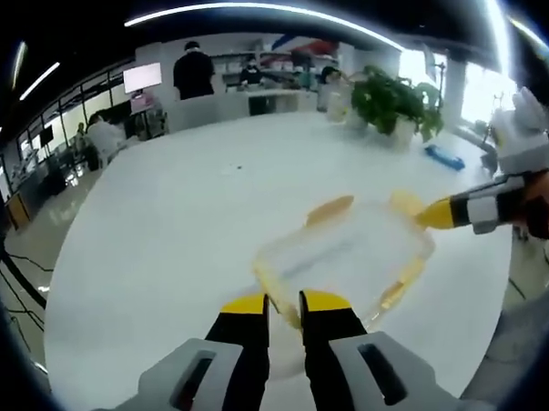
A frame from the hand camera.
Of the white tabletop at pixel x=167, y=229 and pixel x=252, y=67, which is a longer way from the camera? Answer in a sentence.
Ranking the white tabletop at pixel x=167, y=229 and pixel x=252, y=67 by depth, the farther comes out as pixel x=252, y=67.
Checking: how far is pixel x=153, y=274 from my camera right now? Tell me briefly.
From the lens, pixel x=153, y=274 is about 21.7 cm away.
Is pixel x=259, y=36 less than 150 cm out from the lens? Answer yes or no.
no
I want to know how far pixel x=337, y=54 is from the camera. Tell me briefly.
Pixel x=337, y=54 sits 416.3 cm from the camera.
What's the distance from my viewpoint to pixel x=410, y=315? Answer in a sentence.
In this image, the depth of pixel x=410, y=315 is roughly 15.6 cm.
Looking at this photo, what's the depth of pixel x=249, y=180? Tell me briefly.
The camera's distance to pixel x=249, y=180 comes out to 40.4 cm.
